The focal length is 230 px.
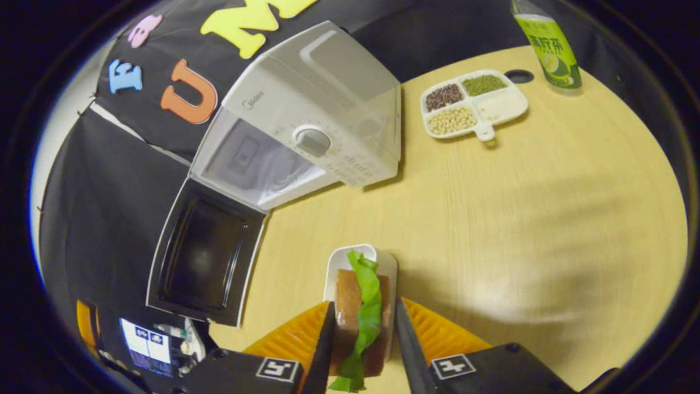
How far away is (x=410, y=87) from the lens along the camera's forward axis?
38.6 centimetres

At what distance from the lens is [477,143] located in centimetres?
22.9

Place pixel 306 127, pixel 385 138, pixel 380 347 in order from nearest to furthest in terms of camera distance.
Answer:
pixel 380 347, pixel 306 127, pixel 385 138

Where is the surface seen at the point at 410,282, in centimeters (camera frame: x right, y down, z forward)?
(6.1, 9.7, 20.5)

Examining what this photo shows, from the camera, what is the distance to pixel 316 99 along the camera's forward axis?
20.0 cm

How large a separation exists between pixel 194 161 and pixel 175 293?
32.3 cm

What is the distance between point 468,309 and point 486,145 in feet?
0.657

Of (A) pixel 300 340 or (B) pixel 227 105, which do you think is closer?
(A) pixel 300 340

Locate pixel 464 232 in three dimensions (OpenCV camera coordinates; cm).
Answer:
(11.0, 3.7, 19.3)

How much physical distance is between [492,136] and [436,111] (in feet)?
0.357

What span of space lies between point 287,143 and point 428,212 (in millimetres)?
183

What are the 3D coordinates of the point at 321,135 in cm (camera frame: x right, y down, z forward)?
(-3.0, -7.4, 22.7)

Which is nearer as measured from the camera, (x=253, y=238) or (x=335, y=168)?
(x=335, y=168)

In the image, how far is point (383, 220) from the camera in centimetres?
27.4

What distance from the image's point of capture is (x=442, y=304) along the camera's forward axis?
6.62 inches

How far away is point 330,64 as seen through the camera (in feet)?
0.764

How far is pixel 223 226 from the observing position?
463mm

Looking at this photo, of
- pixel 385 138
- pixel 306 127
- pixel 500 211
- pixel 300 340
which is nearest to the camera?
pixel 300 340

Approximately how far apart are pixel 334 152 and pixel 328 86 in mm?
87

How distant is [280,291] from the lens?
353mm

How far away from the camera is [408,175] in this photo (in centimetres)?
28.4

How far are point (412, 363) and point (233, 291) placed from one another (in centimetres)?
49.0

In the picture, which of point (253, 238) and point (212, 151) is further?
point (253, 238)
